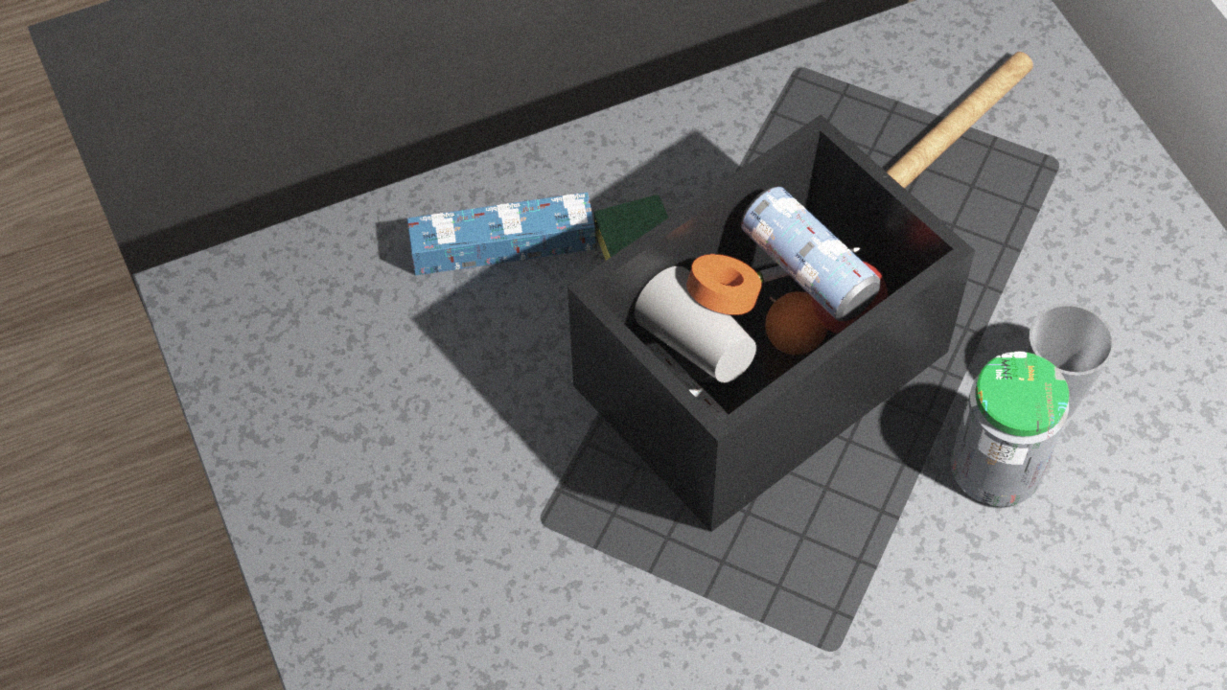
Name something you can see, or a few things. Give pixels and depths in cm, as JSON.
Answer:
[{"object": "cup", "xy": [1073, 346], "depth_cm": 171.5}]

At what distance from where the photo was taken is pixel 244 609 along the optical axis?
244.6 centimetres

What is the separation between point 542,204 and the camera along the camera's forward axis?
1824 millimetres

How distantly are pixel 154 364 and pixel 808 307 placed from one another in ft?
4.089

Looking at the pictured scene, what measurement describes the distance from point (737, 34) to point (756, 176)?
651 millimetres

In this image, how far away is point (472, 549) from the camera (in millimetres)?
1670

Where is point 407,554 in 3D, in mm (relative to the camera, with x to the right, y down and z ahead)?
(-185, 189, 1668)

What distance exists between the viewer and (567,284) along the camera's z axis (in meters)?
1.821

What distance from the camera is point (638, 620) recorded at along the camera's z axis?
5.351 ft

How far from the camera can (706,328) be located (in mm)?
1641

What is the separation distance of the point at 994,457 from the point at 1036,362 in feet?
0.296

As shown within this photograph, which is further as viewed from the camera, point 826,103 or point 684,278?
point 826,103

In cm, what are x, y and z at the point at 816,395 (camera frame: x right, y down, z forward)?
(17.7, 4.4, 161.3)

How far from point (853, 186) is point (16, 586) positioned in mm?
1352

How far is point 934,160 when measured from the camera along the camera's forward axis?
6.182 feet

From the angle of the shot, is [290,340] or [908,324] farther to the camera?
[290,340]

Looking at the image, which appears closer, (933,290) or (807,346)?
(933,290)

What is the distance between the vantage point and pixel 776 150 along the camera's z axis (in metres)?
1.691
